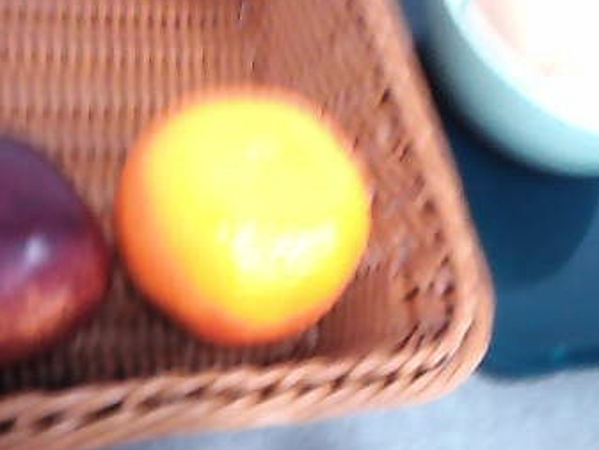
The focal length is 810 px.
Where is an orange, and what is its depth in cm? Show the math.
Pixel: (244, 192)
Opposite edges: (173, 113), (313, 323)
Span in the image = sqrt((313 - 173)**2 + (323 - 113)**2) = 252 px
Real span ~ 7.4 cm
Depth = focal length * real span / span in the image = 810 * 7.4 / 252 = 23.8 cm
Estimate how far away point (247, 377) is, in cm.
20.5
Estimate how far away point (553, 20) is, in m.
0.382
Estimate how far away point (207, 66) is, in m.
0.318
